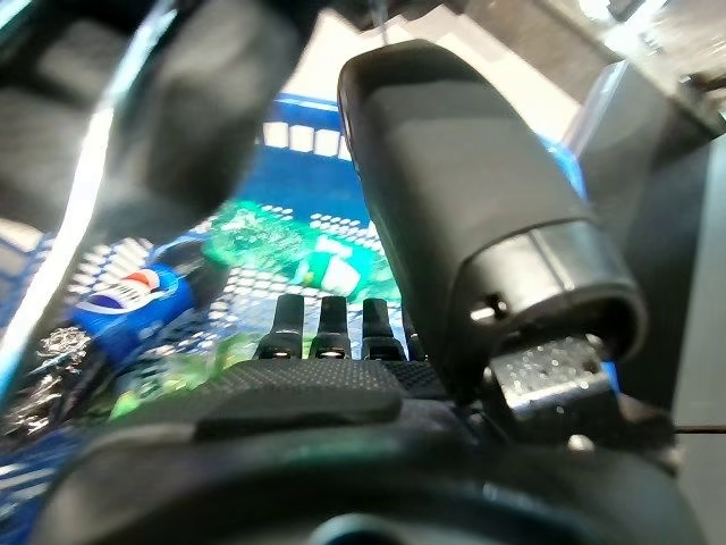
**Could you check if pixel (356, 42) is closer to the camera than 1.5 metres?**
yes

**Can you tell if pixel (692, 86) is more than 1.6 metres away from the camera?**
no

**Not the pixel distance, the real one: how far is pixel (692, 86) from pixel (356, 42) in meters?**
0.87 metres

